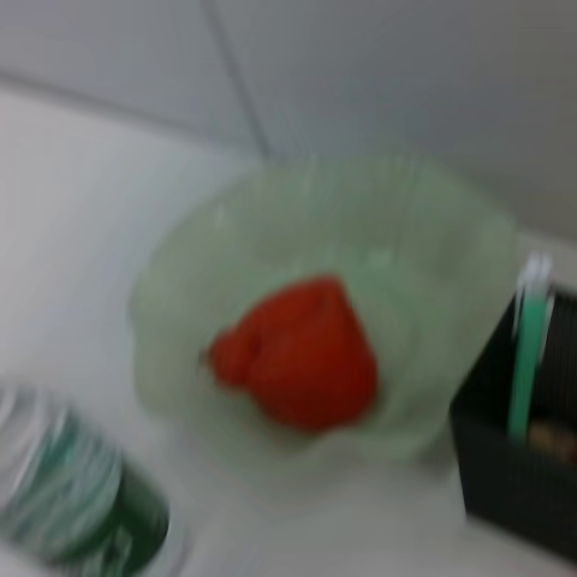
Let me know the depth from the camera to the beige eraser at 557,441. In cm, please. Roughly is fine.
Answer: About 35 cm from the camera.
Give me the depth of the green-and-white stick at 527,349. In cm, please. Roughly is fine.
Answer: 29 cm from the camera.
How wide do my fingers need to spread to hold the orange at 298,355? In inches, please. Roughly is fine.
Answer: That'd be about 3 in.
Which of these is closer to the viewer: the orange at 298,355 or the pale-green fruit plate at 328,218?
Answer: the orange
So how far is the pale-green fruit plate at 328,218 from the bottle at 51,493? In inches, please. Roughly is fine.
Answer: roughly 9 in
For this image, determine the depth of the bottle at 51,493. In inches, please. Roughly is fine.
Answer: Roughly 11 in.
